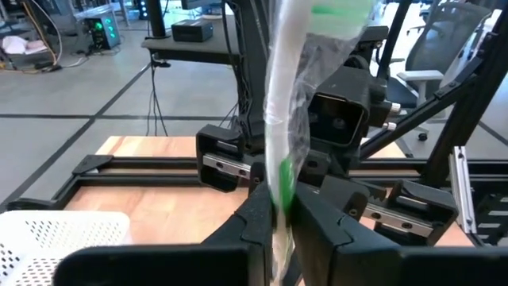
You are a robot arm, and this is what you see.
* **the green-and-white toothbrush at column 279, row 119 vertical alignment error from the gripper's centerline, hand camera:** Up: 0.035 metres.
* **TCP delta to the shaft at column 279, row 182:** Left: 0.002 metres, up: 0.012 metres, back: 0.016 metres.
